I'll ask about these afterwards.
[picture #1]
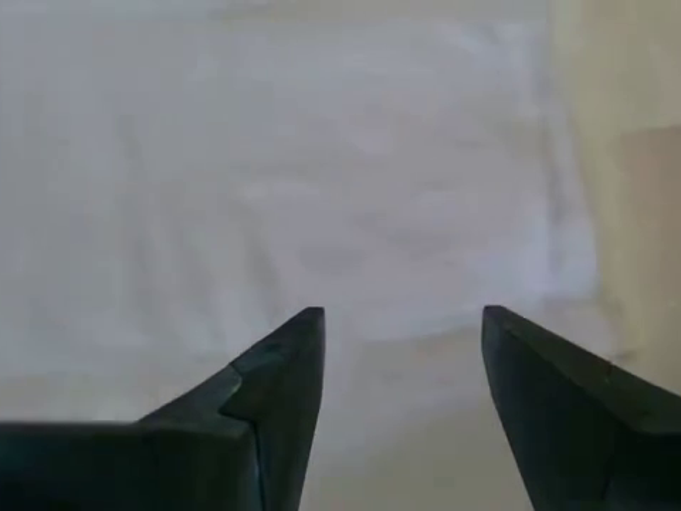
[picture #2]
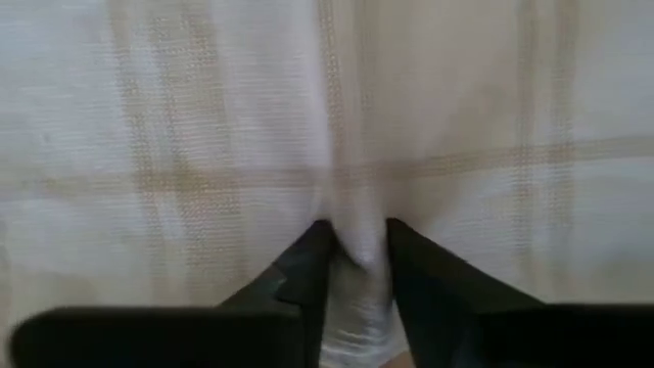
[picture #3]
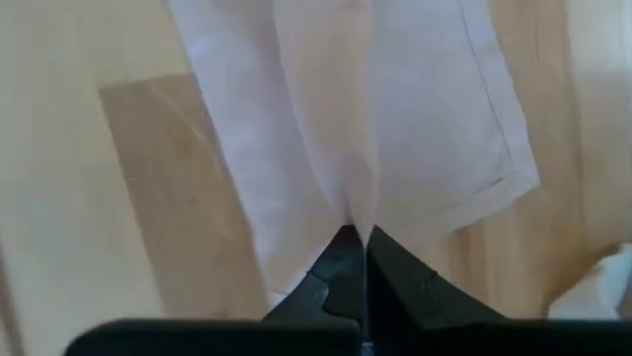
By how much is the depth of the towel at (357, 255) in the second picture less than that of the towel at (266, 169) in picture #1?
6.6 cm
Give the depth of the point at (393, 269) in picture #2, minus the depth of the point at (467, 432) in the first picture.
-6.6 cm
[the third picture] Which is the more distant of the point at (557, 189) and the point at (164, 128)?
the point at (557, 189)
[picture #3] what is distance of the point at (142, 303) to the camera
14.9 cm
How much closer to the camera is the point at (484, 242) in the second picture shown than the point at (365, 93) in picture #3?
5.8 cm
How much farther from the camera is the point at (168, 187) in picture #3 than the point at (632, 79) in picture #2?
5.5 cm
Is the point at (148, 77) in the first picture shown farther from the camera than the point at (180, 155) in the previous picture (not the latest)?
yes
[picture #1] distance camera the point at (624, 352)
16.3 cm
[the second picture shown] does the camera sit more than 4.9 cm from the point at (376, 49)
yes
